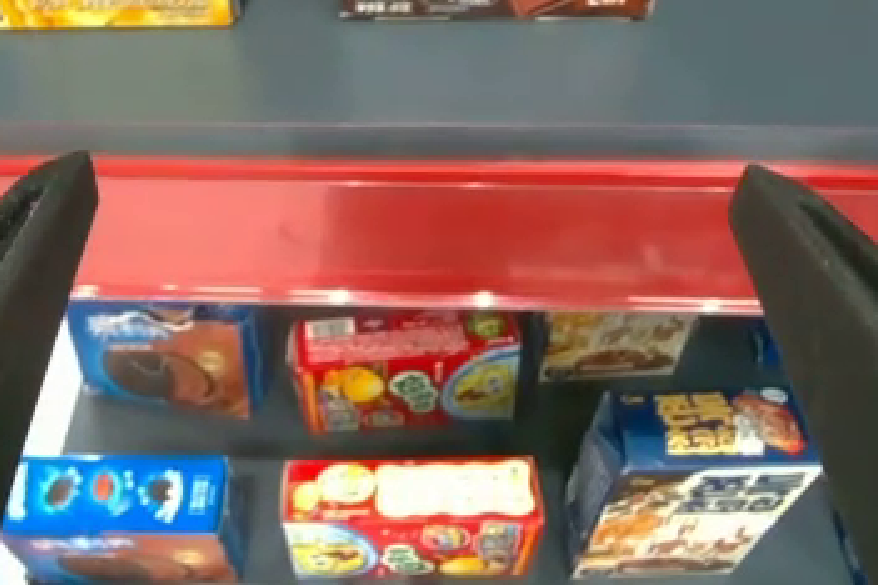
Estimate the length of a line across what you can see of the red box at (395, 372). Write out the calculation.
True size ~ 13.8 cm
Edges: (293, 372), (516, 372)
Size in pixels = 516 - 293 = 223 px
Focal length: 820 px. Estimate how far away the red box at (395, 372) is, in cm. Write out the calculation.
Distance = focal length * true size / size in pixels = 820 * 13.8 / 223 = 50.7 cm
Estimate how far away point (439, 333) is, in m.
0.50
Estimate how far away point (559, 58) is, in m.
0.21
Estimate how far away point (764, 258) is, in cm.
11.7
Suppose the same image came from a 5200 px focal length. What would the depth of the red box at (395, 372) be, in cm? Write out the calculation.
Distance = focal length * true size / size in pixels = 5200 * 13.8 / 223 = 321.8 cm
